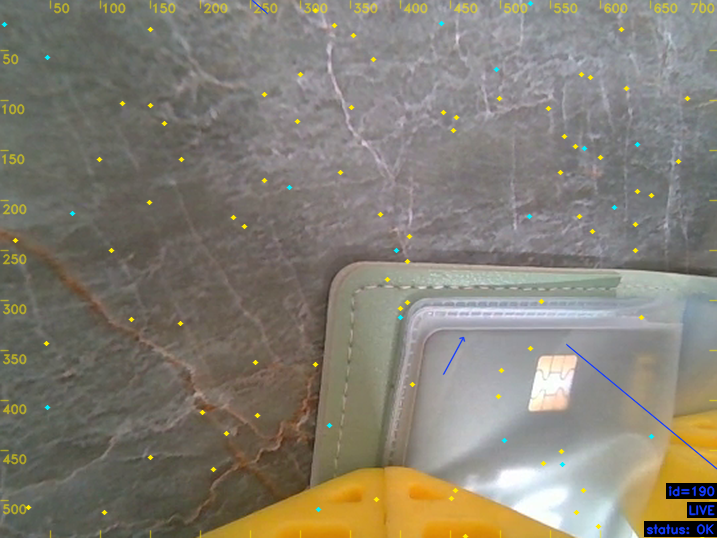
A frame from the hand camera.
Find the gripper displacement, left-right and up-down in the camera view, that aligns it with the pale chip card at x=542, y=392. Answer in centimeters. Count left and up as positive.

-2.9, 1.4

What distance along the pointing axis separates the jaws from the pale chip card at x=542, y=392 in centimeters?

1.1

